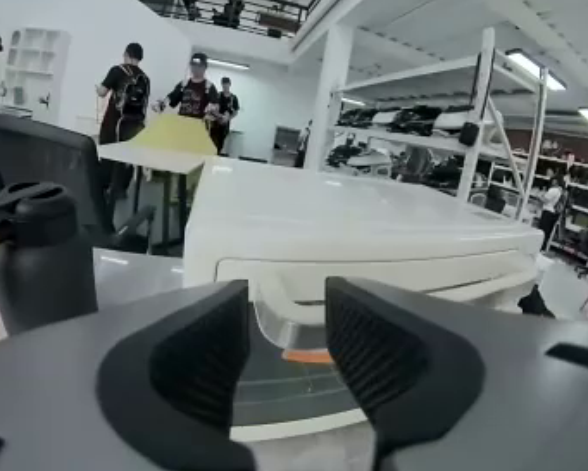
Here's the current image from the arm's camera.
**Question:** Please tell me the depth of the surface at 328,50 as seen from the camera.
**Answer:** I'd estimate 2364 millimetres.

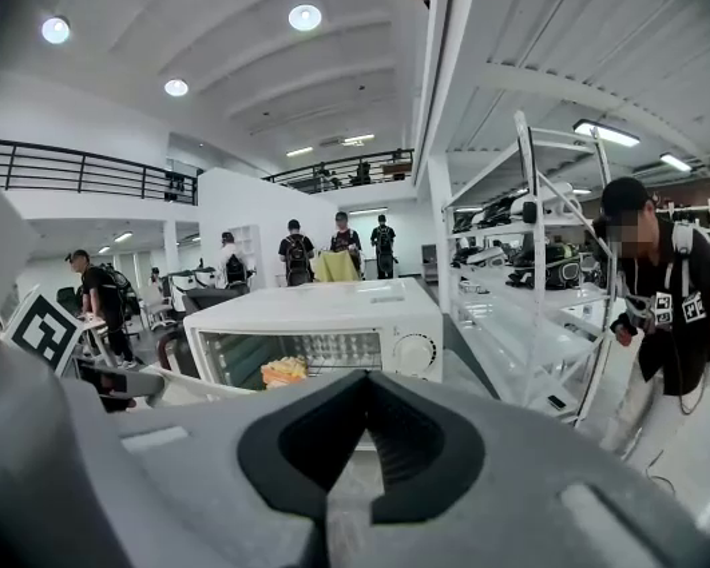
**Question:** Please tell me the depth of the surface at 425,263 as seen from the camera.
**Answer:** I'd estimate 5334 millimetres.

